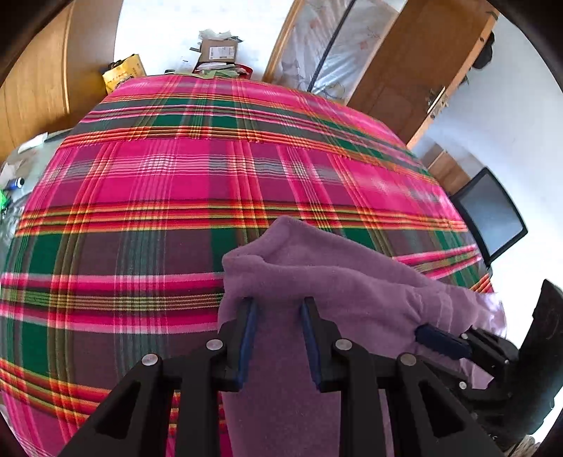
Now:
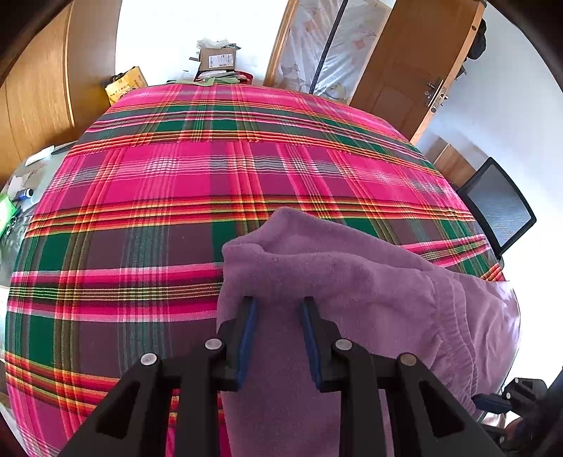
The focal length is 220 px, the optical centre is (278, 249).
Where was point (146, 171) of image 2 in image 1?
[142, 169]
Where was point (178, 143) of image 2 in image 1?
[176, 139]
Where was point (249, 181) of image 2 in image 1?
[249, 185]
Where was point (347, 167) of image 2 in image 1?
[346, 173]
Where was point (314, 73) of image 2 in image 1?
[314, 70]
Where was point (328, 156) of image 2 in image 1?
[328, 161]
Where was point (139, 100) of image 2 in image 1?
[137, 90]
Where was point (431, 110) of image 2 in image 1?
[430, 116]
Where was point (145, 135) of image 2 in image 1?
[142, 129]
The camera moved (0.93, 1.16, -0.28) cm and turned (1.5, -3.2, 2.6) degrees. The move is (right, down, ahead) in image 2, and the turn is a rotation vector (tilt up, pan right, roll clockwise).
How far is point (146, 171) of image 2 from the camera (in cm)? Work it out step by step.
Match in image 1: (142, 169)
Lens distortion: too large to triangulate
Depth by eye ≈ 17.9 cm
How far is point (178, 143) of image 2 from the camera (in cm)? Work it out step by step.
Match in image 1: (176, 139)
Lens distortion: too large to triangulate
Depth by eye ≈ 21.4 cm
